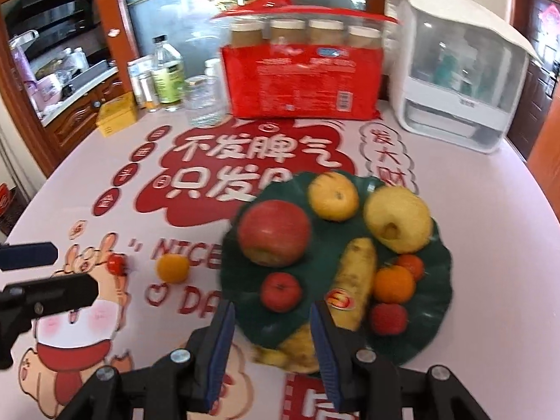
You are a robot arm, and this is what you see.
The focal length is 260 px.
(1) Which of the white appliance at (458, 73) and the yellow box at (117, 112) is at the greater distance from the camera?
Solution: yellow box
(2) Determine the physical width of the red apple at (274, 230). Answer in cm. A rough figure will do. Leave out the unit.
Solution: 7
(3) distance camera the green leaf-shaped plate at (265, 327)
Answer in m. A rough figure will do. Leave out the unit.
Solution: 0.21
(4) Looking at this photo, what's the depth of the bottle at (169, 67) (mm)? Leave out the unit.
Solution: 449
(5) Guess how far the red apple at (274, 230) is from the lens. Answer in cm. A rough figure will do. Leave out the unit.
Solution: 22
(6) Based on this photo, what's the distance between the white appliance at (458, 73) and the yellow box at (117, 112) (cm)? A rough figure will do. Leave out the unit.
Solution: 73
